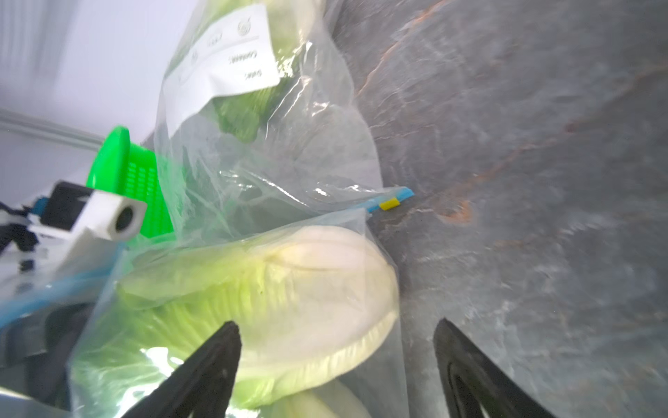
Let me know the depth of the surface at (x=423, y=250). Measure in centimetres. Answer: 16.2 centimetres
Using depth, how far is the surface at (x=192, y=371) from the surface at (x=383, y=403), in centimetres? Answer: 14.7 centimetres
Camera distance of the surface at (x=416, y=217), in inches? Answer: 6.6 inches
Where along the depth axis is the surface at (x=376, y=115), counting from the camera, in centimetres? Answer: 19.9 centimetres
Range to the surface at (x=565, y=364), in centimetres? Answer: 11.6 centimetres
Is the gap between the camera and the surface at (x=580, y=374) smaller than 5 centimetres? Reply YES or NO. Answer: NO
